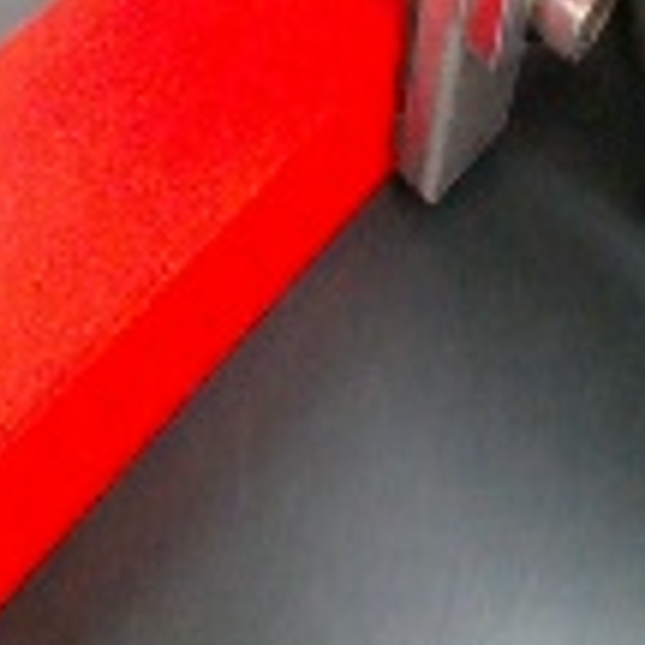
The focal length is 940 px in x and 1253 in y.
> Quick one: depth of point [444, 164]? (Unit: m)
0.135 m.
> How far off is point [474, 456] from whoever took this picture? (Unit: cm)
Its depth is about 12.6 cm.
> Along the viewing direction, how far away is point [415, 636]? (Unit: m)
Close to 0.116 m.
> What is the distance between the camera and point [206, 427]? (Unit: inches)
It's 4.9 in away.
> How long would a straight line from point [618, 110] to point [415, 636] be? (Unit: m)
The distance is about 0.075 m.
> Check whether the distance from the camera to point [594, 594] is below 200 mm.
Yes.
